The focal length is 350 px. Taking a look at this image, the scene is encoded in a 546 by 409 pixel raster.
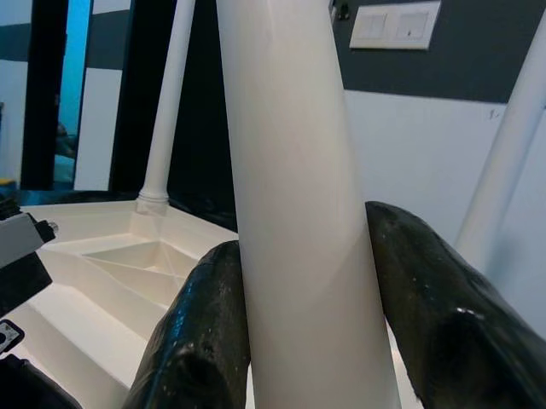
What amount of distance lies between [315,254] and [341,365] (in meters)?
0.03

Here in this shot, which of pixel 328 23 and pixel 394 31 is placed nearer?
pixel 328 23

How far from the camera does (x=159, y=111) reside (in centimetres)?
70.0

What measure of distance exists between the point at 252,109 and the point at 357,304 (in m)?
0.05

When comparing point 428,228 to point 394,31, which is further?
point 394,31

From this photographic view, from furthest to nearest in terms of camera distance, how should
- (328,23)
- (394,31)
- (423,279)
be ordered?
(394,31)
(328,23)
(423,279)

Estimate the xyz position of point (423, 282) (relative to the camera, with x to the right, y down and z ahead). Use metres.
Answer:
(0.027, 0.015, 0.062)

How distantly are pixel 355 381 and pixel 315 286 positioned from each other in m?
0.02

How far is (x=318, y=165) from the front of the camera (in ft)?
0.26

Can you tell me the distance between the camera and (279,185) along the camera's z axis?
7.9 centimetres

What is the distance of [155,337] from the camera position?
0.06m

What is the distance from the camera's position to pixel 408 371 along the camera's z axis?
6.9 centimetres

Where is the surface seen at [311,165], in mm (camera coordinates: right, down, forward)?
(9, -8, 80)

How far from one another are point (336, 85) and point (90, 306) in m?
0.39

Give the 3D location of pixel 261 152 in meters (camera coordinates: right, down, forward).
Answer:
(-0.003, -0.011, 0.080)

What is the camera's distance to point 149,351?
0.198ft

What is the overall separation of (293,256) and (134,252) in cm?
53.6

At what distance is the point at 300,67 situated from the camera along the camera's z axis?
82mm

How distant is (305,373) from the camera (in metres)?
0.08

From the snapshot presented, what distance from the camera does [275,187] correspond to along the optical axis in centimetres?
7.9

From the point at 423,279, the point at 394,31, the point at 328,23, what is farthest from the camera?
the point at 394,31
